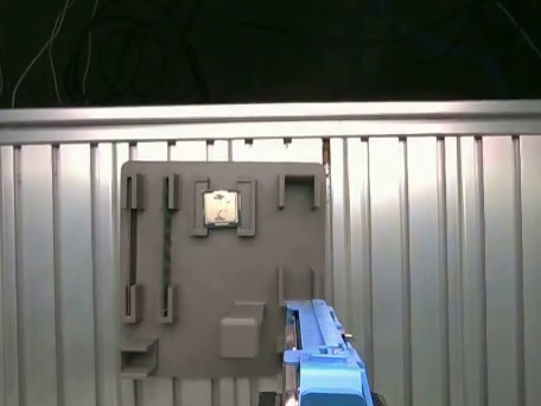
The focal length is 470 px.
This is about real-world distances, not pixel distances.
distance between the spot at pixel column 335, row 195 and the spot at pixel column 114, row 71	105.6 centimetres.
camera proximity the spot at pixel column 68, row 96 vs the spot at pixel column 49, row 281	The spot at pixel column 49, row 281.
the spot at pixel column 522, row 306 distance to camera	47.2 centimetres.
closer one (the spot at pixel column 343, row 110, the spot at pixel column 114, row 71)	The spot at pixel column 343, row 110.
lens-to-spot at pixel column 152, row 336 distance	46.7 centimetres.
the spot at pixel column 335, row 195 observed depth	48.5 centimetres.
